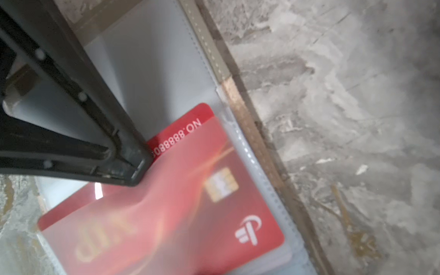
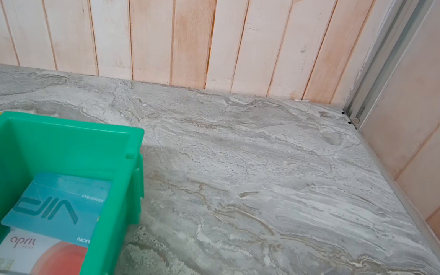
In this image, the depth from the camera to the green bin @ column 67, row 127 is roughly 200 millimetres.
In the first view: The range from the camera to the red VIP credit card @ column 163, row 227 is 97 millimetres.
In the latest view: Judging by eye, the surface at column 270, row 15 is 431 millimetres from the camera.
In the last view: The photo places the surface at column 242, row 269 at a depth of 218 millimetres.
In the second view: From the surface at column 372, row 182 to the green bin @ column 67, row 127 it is 346 millimetres.
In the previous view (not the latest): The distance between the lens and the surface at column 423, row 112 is 90 millimetres.
